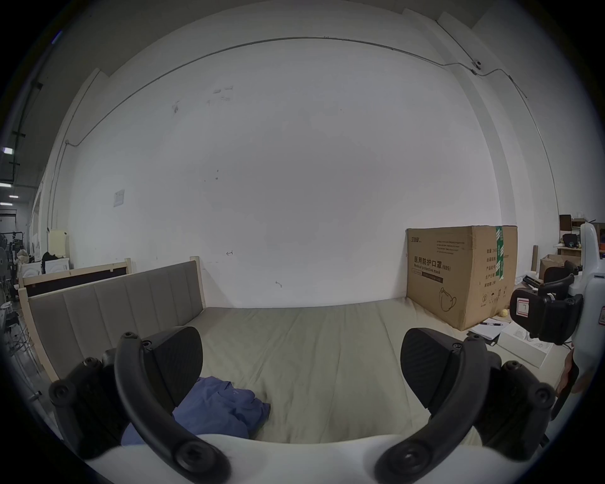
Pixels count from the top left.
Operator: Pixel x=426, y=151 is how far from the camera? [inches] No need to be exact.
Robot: 43 inches.
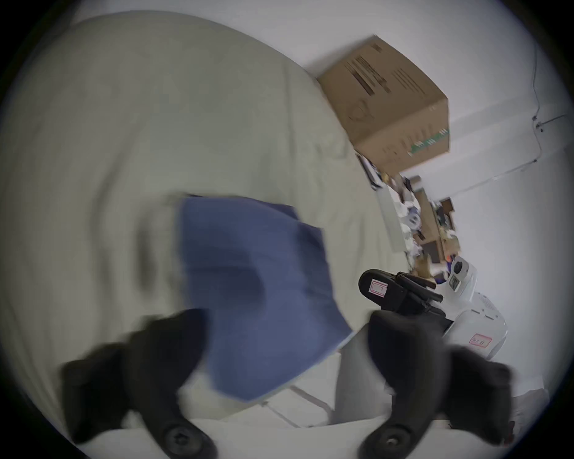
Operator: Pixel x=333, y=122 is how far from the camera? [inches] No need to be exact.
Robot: 24 inches.
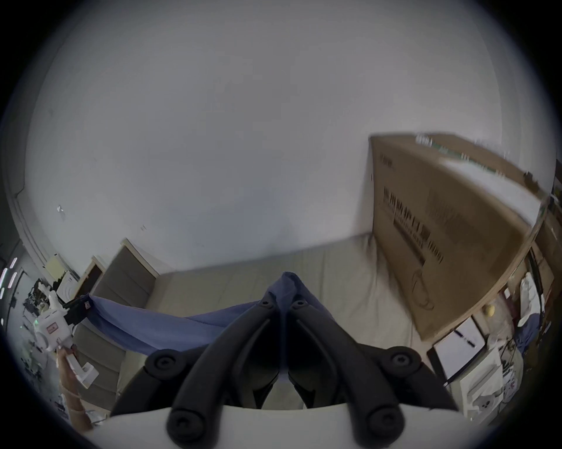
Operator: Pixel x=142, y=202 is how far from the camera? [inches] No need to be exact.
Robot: 27 inches.
